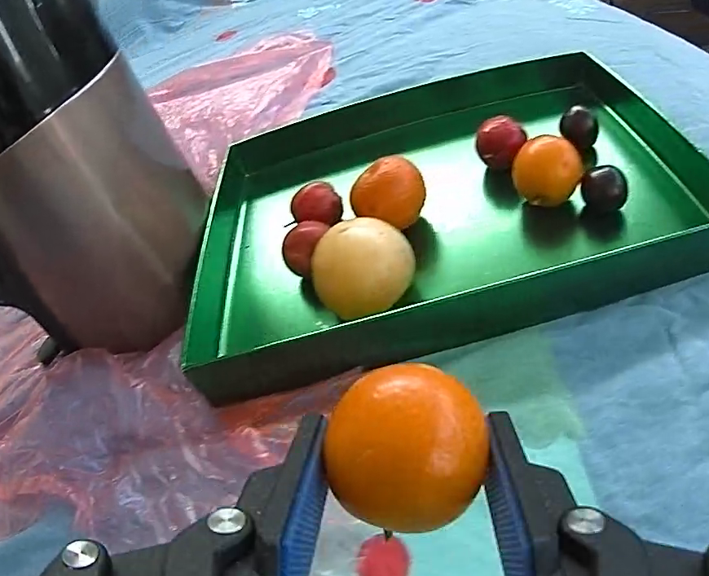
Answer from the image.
| the point at x=486, y=158 distance from viewpoint | 29 cm |
| sensor-to-point at x=411, y=402 distance | 10 cm |
| range offset the point at x=536, y=45 behind the point at x=253, y=531 | 35 cm |
| depth at the point at x=273, y=526 | 8 cm |
